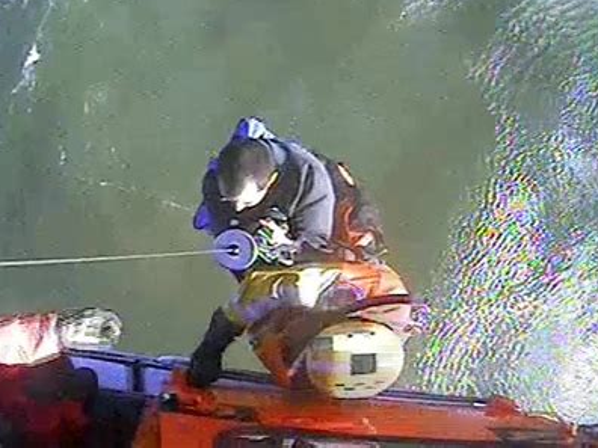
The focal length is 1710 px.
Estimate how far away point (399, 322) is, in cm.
494.5
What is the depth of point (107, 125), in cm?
522.6
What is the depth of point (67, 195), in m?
5.251
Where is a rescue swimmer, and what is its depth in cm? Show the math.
Pixel: (314, 328)
Edge pixels: (206, 334), (414, 322)
Apparent span = √((414 - 206)² + (334 - 322)²) = 208 px
Actual span ≈ 60.8 cm
Distance = focal length · actual span / apparent span = 1710 · 60.8 / 208 = 499.8 cm
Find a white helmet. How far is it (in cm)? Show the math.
Pixel: (355, 359)
Edge pixels: (307, 367), (402, 352)
Apparent span = √((402 - 307)² + (367 - 352)²) = 96 px
Actual span ≈ 27.8 cm
Distance = focal length · actual span / apparent span = 1710 · 27.8 / 96 = 495.2 cm
